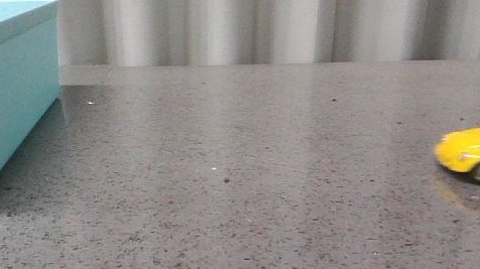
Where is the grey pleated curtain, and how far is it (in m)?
(119, 3), 0.717 m
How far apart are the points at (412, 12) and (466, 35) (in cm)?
8.6
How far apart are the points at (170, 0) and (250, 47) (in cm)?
14.8
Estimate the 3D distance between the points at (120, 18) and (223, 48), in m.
0.157
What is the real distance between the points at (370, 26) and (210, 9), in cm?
24.3
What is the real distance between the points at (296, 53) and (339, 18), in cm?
12.3
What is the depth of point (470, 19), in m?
0.704
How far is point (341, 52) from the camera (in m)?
0.791
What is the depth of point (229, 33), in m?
0.709
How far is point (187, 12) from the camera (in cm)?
77.9
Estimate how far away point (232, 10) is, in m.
0.700
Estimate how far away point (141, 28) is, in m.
0.708
